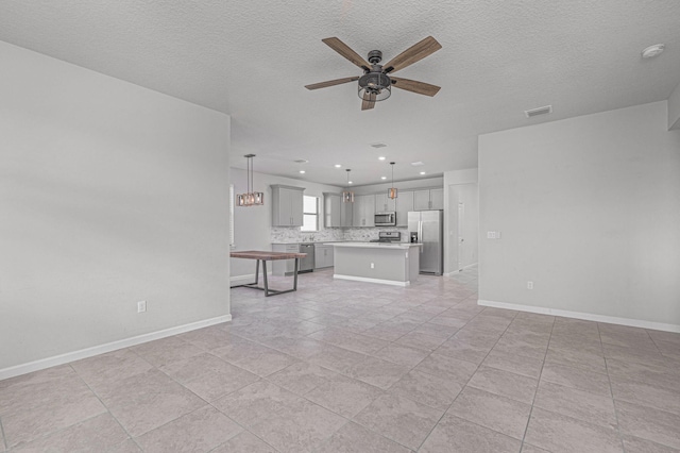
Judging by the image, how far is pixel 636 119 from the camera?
3.87 metres

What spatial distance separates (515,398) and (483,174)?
11.6 feet

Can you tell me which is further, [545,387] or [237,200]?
[237,200]

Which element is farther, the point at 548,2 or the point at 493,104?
the point at 493,104

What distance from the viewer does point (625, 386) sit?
2410 mm

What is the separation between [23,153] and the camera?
2646 millimetres

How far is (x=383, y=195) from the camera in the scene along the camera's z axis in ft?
32.1

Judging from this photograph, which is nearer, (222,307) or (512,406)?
(512,406)

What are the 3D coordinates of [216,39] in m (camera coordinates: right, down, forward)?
(-0.99, -1.49, 2.49)

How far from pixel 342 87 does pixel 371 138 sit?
193 cm

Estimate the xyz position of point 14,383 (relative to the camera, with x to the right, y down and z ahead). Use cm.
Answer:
(-256, 123, 246)

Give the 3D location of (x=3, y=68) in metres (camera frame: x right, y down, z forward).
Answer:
(-2.75, -1.29, 2.55)

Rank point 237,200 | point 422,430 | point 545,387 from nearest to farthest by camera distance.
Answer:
1. point 422,430
2. point 545,387
3. point 237,200

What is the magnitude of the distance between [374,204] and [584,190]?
617 cm

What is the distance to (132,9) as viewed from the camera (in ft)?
7.04

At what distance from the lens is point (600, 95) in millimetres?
3512

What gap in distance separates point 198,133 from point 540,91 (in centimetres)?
397

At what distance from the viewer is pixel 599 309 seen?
409cm

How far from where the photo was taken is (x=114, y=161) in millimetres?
3145

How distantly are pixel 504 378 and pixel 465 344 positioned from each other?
0.74 meters

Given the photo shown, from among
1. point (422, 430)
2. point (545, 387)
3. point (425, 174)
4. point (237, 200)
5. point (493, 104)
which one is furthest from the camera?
point (425, 174)

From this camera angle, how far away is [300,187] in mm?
9094

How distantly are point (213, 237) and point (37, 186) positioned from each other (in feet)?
5.52
